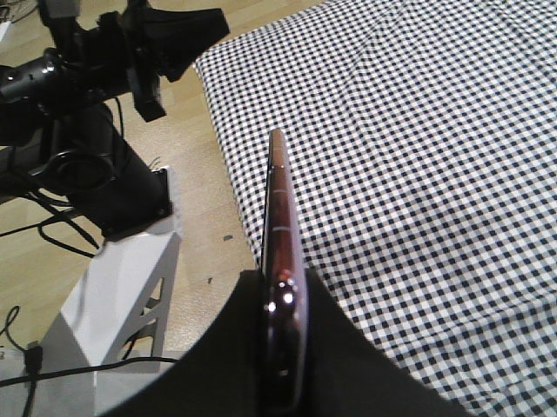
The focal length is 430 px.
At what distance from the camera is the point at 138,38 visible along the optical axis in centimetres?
33.5

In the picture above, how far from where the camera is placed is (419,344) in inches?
25.63

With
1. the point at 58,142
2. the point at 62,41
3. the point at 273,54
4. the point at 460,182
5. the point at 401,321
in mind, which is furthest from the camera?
the point at 273,54

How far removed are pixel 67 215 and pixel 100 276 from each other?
0.100m

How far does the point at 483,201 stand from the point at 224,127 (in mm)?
553

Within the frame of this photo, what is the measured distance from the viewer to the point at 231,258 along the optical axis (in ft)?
4.254

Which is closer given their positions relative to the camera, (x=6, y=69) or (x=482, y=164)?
(x=6, y=69)

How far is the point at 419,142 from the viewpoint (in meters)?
0.798

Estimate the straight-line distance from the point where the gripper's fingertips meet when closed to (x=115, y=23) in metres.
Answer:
0.375

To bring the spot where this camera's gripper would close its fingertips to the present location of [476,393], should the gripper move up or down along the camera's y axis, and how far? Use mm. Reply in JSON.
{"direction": "down", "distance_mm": 240}

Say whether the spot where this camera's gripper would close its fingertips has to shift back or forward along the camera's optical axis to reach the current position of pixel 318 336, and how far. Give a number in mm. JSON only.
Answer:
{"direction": "back", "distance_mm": 46}

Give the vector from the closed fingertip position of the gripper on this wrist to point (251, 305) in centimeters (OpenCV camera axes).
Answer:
(-0.5, -1.1, -4.7)

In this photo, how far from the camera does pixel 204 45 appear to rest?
1.165 feet

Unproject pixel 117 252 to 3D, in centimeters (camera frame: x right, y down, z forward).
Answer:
(-20.1, 6.9, 53.0)

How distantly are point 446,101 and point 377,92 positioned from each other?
0.143m

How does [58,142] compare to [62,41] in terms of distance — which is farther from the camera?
[58,142]

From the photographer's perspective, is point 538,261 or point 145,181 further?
point 538,261

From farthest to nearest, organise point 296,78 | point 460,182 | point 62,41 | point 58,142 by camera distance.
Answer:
1. point 296,78
2. point 460,182
3. point 58,142
4. point 62,41

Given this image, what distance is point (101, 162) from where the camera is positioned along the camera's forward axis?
442mm

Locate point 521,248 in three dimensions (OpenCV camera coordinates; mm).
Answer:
(384, 84, 704)

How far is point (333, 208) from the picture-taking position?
0.770 m

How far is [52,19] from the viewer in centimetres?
37.1

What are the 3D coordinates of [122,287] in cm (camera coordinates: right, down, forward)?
(-18.9, 10.8, 51.2)

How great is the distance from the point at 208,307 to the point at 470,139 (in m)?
0.812

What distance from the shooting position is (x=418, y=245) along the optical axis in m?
0.696

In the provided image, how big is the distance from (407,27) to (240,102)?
447 millimetres

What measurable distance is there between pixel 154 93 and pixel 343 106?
24.15 inches
